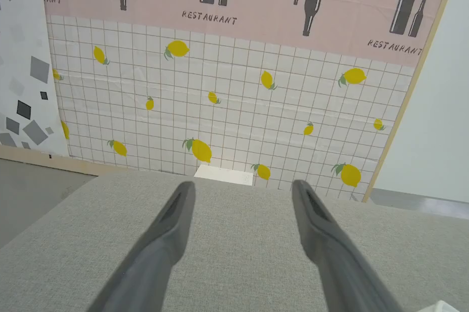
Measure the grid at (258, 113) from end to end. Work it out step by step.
Real span ~ 125.8 cm
Opposite edges: (56, 85), (389, 132)
Apparent span = sqrt((389 - 56)**2 + (132 - 85)**2) = 336 px
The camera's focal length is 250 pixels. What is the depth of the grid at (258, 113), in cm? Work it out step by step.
Distance = focal length * real span / apparent span = 250 * 125.8 / 336 = 93.6 cm
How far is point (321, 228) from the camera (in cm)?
7.9
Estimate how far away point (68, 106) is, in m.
0.957
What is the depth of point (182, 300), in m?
0.240
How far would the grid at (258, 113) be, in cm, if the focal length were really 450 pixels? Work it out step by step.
Distance = focal length * real span / apparent span = 450 * 125.8 / 336 = 168.5 cm
